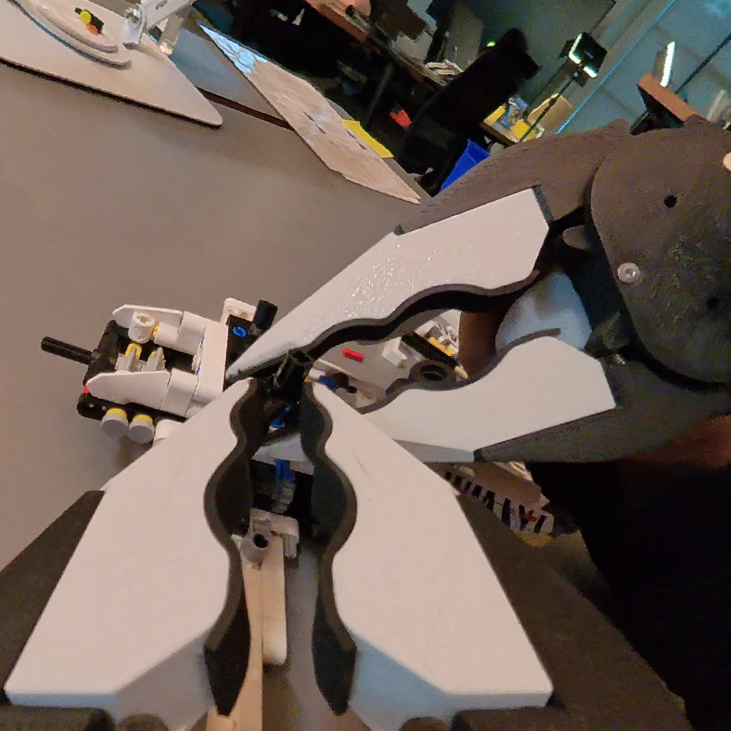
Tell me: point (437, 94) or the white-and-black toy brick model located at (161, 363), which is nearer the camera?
the white-and-black toy brick model located at (161, 363)
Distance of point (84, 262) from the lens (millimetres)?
252 millimetres
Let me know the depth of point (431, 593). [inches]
2.9 inches
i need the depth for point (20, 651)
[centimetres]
5.9 centimetres
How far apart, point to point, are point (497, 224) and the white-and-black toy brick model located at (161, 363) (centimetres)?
10.7 centimetres
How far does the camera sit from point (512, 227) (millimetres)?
169 millimetres
